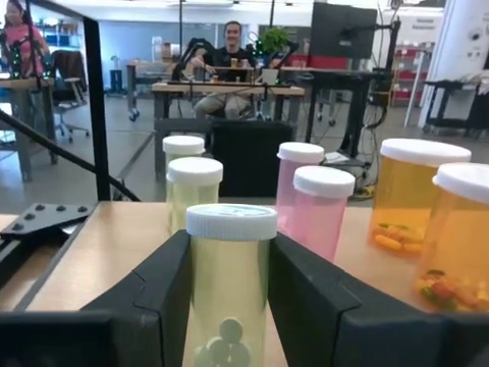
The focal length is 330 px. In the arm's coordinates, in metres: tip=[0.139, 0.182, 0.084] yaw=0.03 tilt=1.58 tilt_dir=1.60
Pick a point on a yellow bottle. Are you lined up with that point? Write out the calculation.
Yellow bottle: at (229, 280)
Where the gripper would land if it went straight down: (227, 244)
Gap right in the image: about -0.001 m
Gap up in the image: about -0.017 m
Image right, in the arm's axes = (cos(yaw), sin(yaw)) = (cos(0.03), sin(0.03)) = (1.000, 0.030)
Image up, in the arm's axes = (-sin(yaw), cos(yaw)) = (-0.030, 1.000)
Move = gap right * image right + gap up * image up = -0.001 * (1.000, 0.030) + (-0.017) * (-0.030, 1.000) = (0.000, -0.017) m
Goal = tip + move = (0.139, 0.182) + (0.000, -0.017) = (0.139, 0.165) m
Length of the move = sqrt(0.000^2 + (-0.017)^2) = 0.017 m
Lined up (within 0.02 m)? 0.017 < 0.02, so yes
